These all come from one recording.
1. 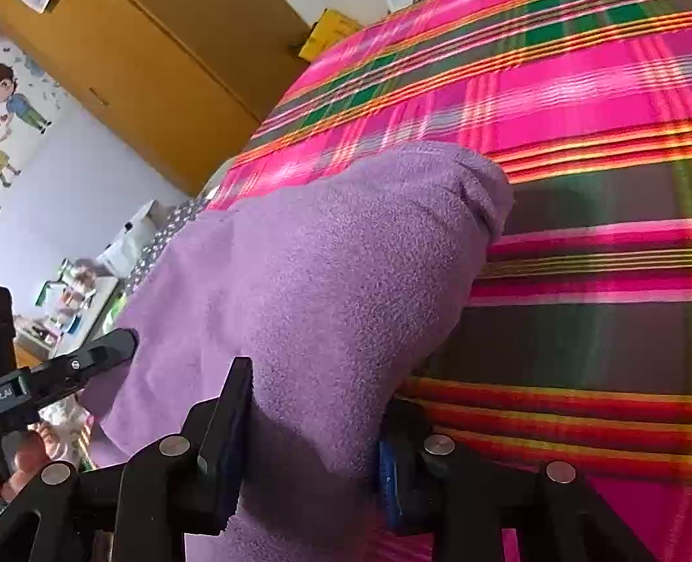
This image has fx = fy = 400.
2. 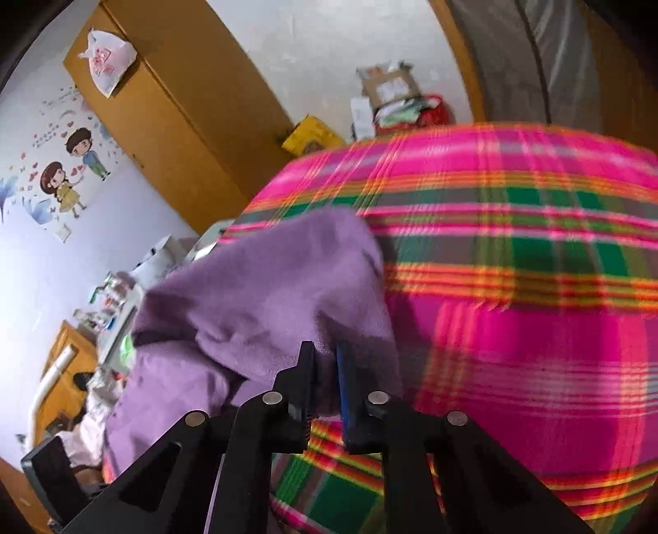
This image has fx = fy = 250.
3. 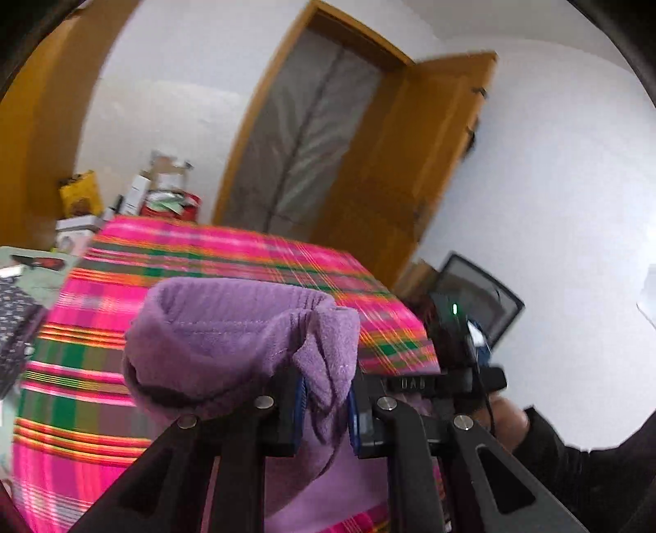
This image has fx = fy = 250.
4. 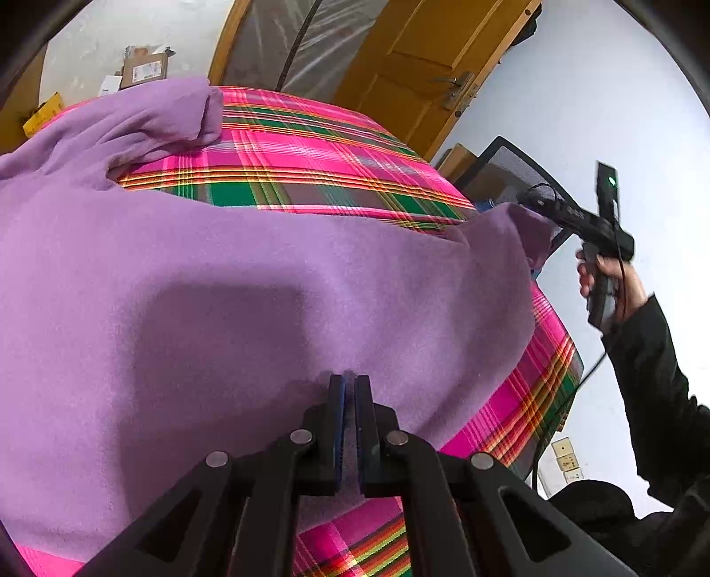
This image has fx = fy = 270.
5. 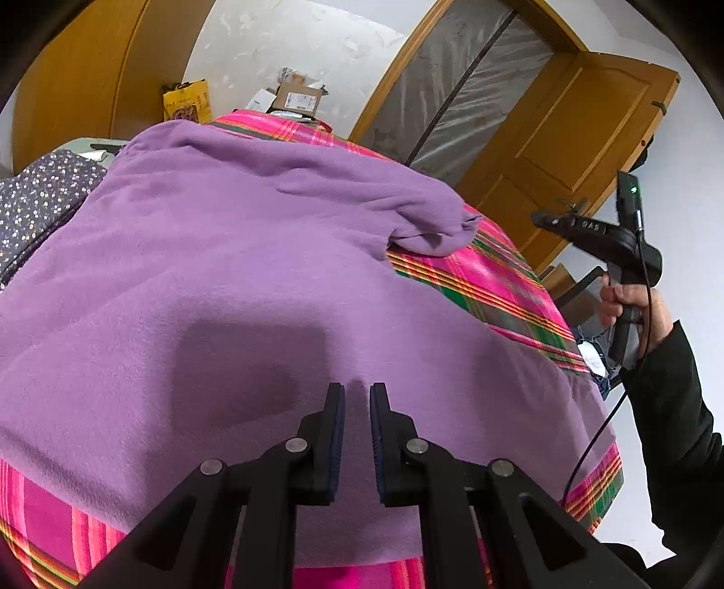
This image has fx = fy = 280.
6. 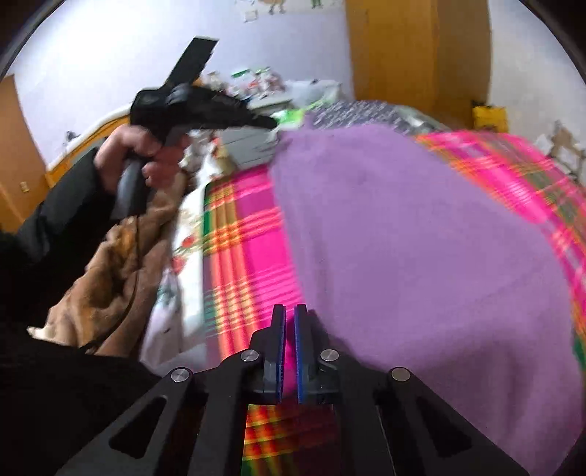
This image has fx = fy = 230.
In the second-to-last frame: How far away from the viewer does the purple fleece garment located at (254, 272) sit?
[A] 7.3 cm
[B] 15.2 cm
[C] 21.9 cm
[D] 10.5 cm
[B]
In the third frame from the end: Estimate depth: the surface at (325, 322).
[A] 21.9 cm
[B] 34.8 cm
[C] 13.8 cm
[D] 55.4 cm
[C]
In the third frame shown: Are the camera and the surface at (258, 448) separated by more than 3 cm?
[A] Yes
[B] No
[A]
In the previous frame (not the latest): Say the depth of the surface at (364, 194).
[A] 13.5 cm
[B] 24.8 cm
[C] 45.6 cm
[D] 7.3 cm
[B]
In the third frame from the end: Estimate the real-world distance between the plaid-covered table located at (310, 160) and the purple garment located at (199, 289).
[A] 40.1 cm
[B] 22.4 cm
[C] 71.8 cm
[B]
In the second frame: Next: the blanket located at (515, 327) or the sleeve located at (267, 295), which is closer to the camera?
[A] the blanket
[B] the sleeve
[A]
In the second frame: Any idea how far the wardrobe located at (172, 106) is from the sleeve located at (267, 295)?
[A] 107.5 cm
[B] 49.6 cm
[A]
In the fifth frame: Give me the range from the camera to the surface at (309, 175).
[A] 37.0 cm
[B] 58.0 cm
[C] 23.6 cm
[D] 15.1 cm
[C]
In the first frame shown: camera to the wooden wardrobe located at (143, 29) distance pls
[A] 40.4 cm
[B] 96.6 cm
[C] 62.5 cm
[B]
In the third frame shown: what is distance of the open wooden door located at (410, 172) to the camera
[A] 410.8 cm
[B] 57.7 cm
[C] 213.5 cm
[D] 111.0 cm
[D]
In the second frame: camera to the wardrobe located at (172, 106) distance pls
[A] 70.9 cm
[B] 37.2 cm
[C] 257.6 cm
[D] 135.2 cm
[A]
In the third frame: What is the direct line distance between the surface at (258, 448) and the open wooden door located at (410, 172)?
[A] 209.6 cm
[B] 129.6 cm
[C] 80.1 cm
[B]
